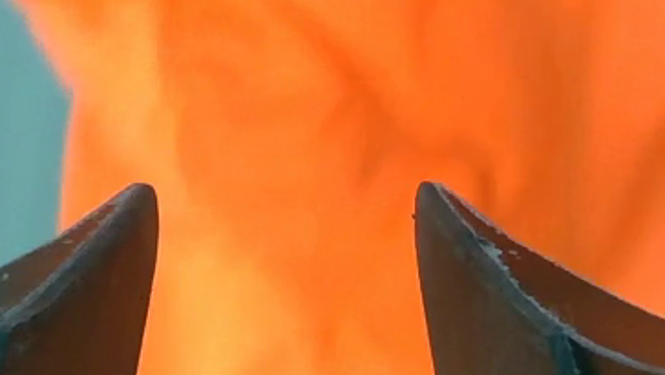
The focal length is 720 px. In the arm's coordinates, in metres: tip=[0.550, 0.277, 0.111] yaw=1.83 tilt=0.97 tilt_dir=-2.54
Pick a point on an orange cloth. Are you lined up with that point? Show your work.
Orange cloth: at (293, 21)
Going straight down, the gripper lands at: (374, 177)
Gap right in the picture ~ -0.023 m
Gap up in the picture ~ 0.043 m
Picture right, in the arm's axes = (cos(yaw), sin(yaw)) = (cos(1.83), sin(1.83)) = (-0.256, 0.967)
Picture up, in the arm's axes = (-sin(yaw), cos(yaw)) = (-0.967, -0.256)
Move = gap right * picture right + gap up * picture up = -0.023 * (-0.256, 0.967) + 0.043 * (-0.967, -0.256) = (-0.036, -0.033) m
Goal = tip + move = (0.550, 0.277) + (-0.036, -0.033) = (0.514, 0.244) m
Distance to move = sqrt((-0.036)**2 + (-0.033)**2) = 0.049 m
Lined up (within 0.02 m)? 0.049 >= 0.02, so no
